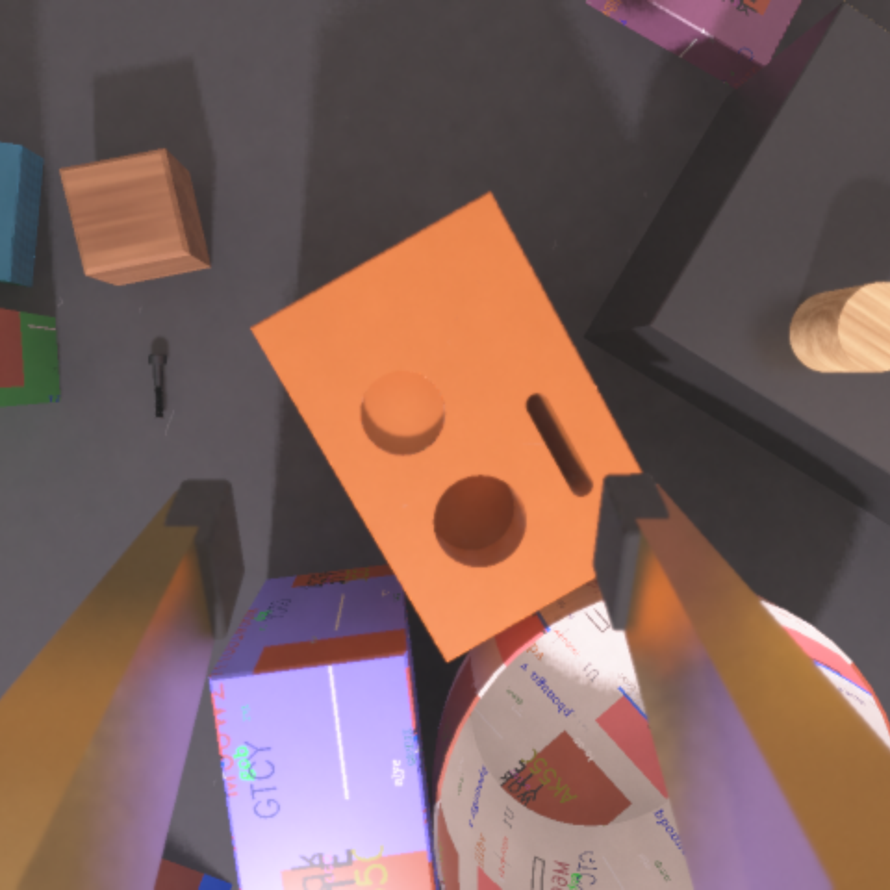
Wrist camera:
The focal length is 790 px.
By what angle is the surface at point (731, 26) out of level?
~0°

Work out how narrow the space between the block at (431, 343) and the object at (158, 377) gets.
~0.040 m

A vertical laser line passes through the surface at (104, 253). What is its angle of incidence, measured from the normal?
~0°

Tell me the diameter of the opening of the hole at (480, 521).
~0.022 m

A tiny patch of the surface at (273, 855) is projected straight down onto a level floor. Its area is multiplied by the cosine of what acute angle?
~0°

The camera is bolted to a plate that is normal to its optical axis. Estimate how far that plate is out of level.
~7°

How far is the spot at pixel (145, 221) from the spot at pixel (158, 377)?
~0.051 m

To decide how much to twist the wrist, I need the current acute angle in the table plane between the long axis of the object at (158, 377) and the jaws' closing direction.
~90°

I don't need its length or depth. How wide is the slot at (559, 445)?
~0.006 m

